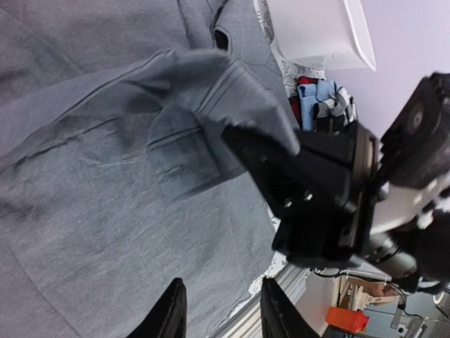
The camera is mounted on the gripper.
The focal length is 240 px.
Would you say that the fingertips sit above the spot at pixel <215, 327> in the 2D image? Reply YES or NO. YES.
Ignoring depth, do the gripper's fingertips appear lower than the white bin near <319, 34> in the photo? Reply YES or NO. YES.
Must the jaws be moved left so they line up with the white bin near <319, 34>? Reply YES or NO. NO.
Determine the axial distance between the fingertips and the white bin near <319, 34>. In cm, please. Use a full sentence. Along the tool axis, the white bin near <319, 34> sits beyond the tool tip by 33.1 centimeters.
